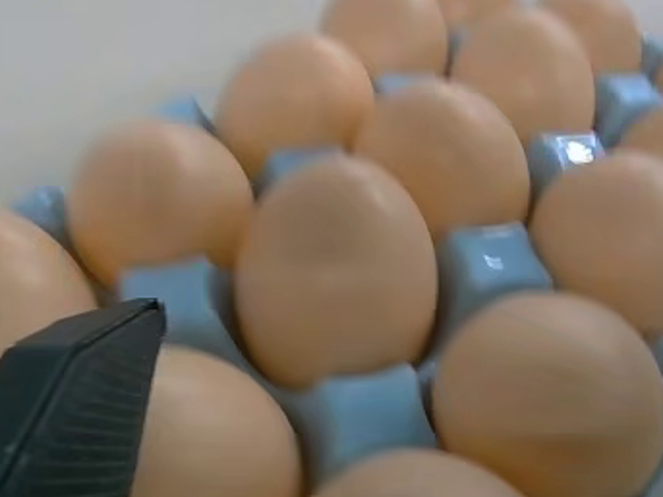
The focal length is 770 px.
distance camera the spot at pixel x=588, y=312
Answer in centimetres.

12.8cm

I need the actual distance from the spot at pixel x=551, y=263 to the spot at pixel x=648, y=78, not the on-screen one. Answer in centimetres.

10.7cm

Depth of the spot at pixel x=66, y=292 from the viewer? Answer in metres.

0.141m

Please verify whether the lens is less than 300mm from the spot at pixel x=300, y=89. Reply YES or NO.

YES

